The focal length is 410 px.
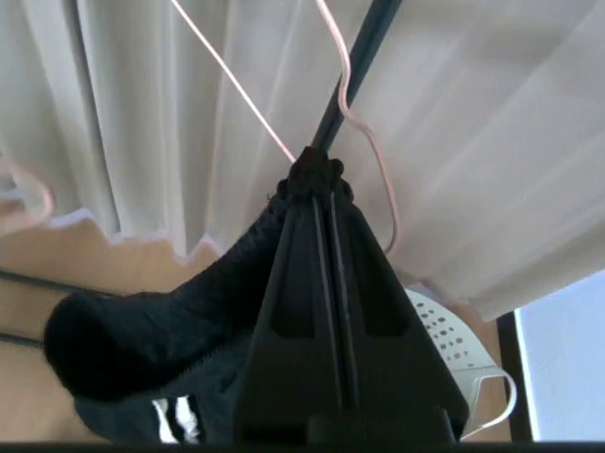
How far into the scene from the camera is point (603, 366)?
105.2cm

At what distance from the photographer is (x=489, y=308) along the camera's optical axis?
1.401m

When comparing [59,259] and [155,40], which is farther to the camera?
[59,259]

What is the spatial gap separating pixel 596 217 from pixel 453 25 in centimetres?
62.3

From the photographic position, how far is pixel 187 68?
67.2 cm

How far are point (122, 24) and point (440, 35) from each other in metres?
0.493

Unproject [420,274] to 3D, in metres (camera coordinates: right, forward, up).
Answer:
(0.370, 1.297, -0.152)

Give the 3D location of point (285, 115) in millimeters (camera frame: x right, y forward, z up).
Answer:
(-31, 756, 206)

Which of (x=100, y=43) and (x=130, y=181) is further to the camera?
(x=130, y=181)

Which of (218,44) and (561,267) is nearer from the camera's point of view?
(218,44)

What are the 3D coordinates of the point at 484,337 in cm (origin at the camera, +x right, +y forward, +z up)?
(62.8, 142.3, -38.5)

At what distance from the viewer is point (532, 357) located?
1266mm

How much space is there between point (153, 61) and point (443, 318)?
917 millimetres

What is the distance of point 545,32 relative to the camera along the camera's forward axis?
1.880 feet

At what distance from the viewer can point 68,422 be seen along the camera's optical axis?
0.994 m

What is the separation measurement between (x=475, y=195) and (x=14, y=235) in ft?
4.169

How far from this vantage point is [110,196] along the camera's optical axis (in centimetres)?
104.3

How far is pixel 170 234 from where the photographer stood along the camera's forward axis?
50.95 inches

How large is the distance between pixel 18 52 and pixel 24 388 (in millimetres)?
795

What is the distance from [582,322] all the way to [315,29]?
1.067m

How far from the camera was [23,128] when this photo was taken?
0.904 m
